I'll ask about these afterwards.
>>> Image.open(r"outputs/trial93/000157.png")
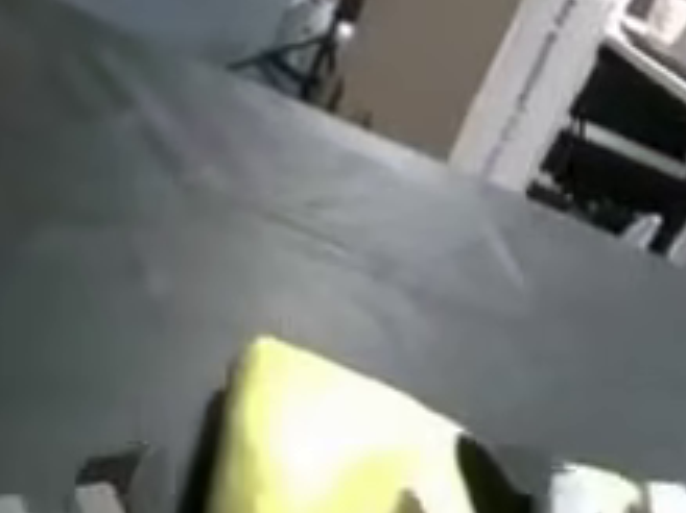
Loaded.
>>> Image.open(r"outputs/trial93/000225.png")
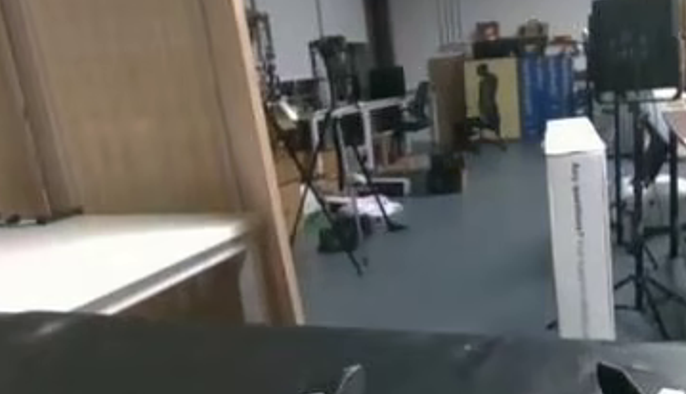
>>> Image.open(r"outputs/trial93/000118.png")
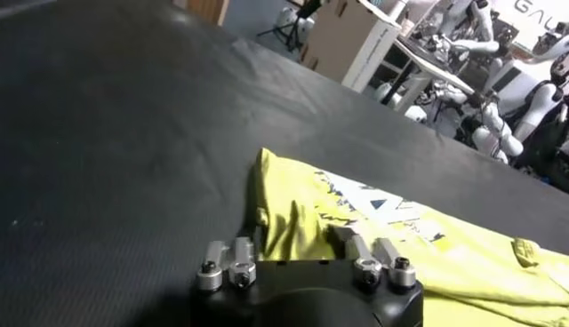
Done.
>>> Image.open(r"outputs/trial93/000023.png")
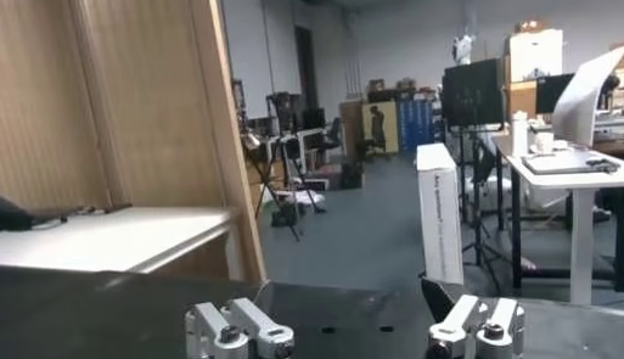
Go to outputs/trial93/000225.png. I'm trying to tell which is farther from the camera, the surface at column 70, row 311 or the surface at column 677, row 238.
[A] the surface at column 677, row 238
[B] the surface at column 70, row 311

A

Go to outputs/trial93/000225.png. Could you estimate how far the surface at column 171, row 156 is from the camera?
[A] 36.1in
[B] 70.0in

B

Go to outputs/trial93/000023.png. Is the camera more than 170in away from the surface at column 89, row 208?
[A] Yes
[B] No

B

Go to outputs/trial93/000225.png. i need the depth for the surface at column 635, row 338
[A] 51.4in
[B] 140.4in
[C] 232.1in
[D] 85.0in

D

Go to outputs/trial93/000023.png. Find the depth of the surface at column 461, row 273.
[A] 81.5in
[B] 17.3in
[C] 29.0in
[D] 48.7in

D

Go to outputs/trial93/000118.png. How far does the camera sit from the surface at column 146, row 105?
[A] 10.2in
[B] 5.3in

A

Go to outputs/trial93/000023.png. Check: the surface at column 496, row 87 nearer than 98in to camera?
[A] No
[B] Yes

B

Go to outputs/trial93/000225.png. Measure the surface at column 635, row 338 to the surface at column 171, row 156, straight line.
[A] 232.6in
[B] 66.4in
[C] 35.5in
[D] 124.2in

B

